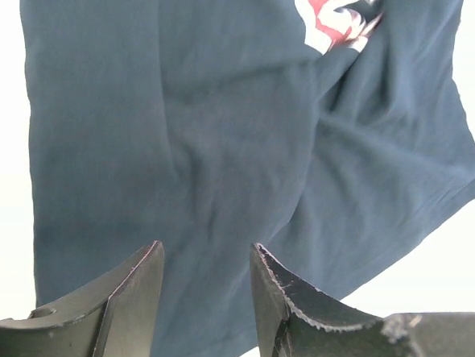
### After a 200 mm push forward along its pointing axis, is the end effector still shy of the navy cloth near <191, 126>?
No.

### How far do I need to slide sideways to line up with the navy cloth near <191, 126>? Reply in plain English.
The left/right gap between the gripper fingers and the navy cloth near <191, 126> measures 13 mm left.

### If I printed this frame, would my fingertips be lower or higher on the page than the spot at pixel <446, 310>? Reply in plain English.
In the frame, the fingertips appear higher than the spot at pixel <446, 310>.

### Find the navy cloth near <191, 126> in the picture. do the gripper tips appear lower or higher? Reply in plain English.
The gripper tips are lower in the picture.

